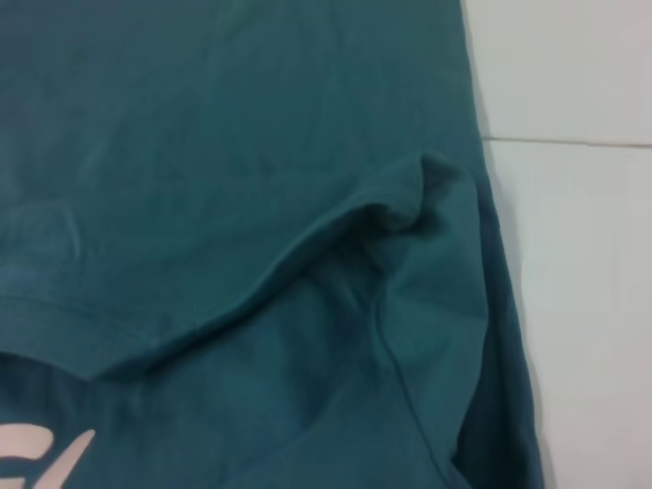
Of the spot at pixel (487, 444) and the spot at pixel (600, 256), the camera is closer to the spot at pixel (487, 444).
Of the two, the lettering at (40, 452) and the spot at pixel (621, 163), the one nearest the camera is the lettering at (40, 452).
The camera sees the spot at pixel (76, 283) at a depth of 304 mm.
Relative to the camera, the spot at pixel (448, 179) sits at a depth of 275 mm.
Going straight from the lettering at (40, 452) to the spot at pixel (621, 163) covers 293 mm.
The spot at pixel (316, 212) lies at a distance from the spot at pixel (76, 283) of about 122 mm.
